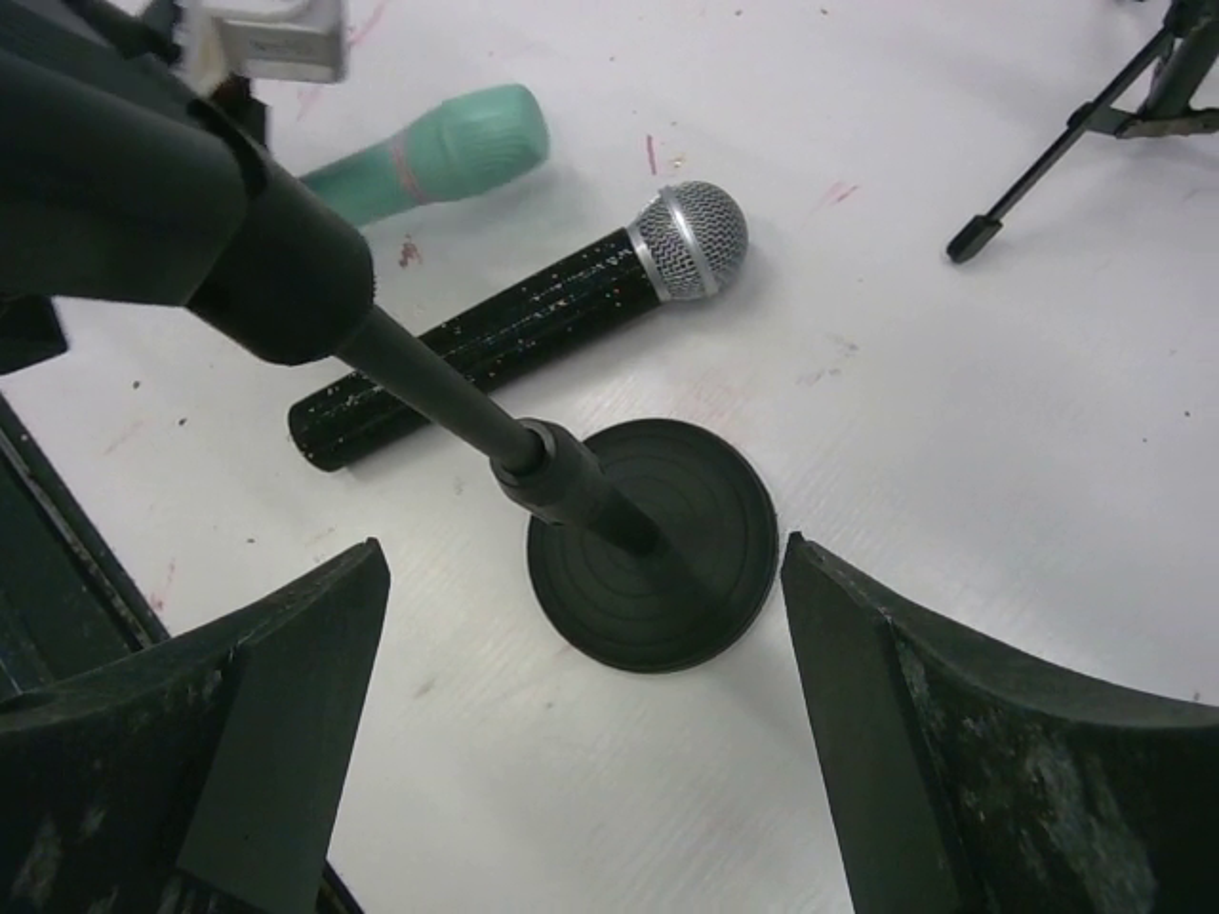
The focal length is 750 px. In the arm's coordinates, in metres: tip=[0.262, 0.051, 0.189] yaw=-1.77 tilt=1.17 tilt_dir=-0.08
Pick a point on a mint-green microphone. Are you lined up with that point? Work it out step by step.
Mint-green microphone: at (484, 138)
Going straight down, the gripper lands at: (711, 621)
Gap right in the picture ≈ -0.086 m
Gap up in the picture ≈ 0.214 m
Picture right, in the arm's axes = (cos(yaw), sin(yaw)) = (cos(-1.77), sin(-1.77)) = (-0.198, -0.980)
Picture up, in the arm's axes = (-sin(yaw), cos(yaw)) = (0.980, -0.198)
Move = gap right × picture right + gap up × picture up = -0.086 × (-0.198, -0.980) + 0.214 × (0.980, -0.198) = (0.227, 0.042) m
Target = tip + move = (0.262, 0.051) + (0.227, 0.042) = (0.489, 0.093) m
Distance to move = √(0.227² + 0.042²) = 0.231 m
Lined up (within 0.02 m)? 0.231 ≥ 0.02, so no
